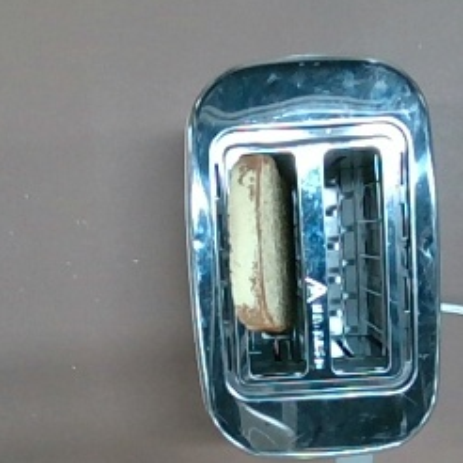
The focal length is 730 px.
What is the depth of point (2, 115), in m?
0.622
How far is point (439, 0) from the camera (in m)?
0.602
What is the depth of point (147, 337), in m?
0.642
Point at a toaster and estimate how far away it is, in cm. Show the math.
Position in the image: (309, 164)
Edges: (308, 57), (317, 456)
Size in the image = √((317 - 308)² + (456 - 57)²) = 399 px
Physical size ≈ 24.8 cm
Distance from the camera = focal length · physical size / size in the image = 730 · 24.8 / 399 = 45.4 cm
